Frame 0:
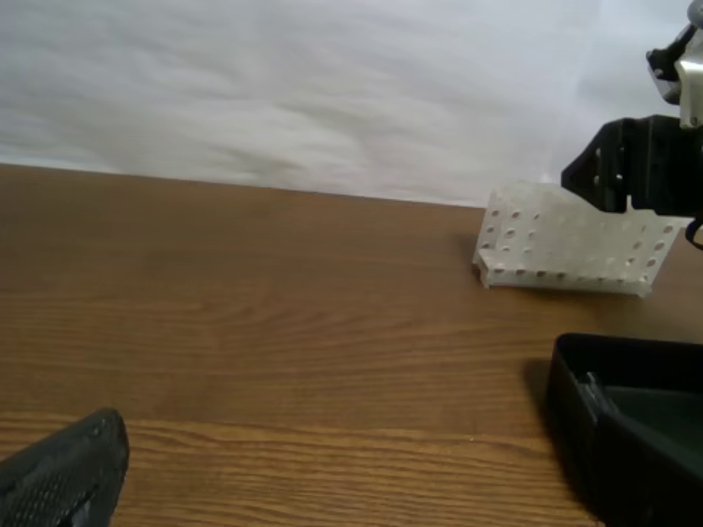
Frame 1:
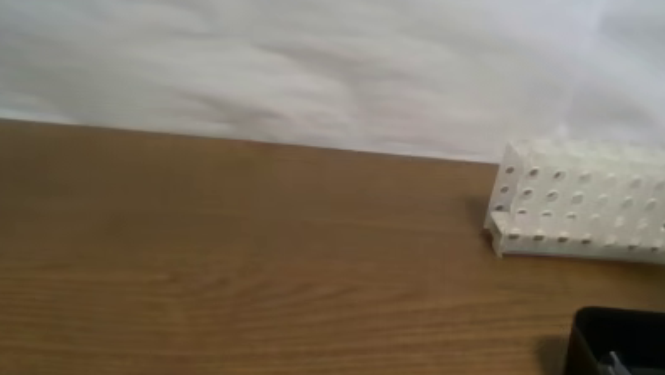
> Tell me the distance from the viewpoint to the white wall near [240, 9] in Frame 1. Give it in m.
0.571 m
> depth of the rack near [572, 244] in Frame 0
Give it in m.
0.458 m
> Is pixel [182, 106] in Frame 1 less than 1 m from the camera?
yep
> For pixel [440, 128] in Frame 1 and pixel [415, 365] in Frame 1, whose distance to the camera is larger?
pixel [440, 128] in Frame 1
